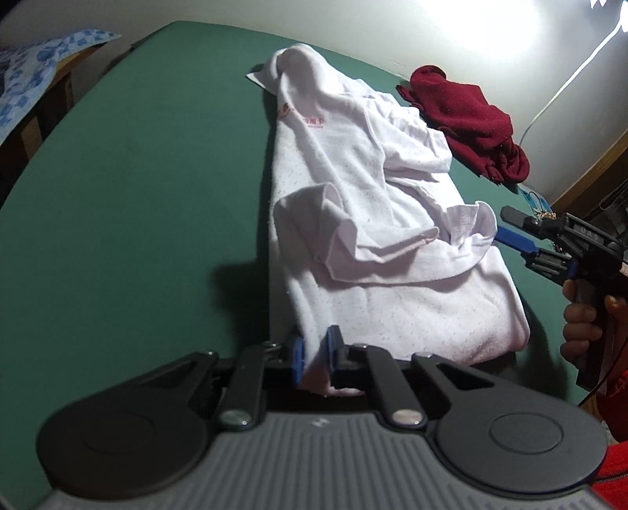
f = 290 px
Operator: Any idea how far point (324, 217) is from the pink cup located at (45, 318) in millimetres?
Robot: no pink cup visible
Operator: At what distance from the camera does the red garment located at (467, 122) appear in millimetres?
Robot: 452mm
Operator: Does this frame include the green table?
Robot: yes
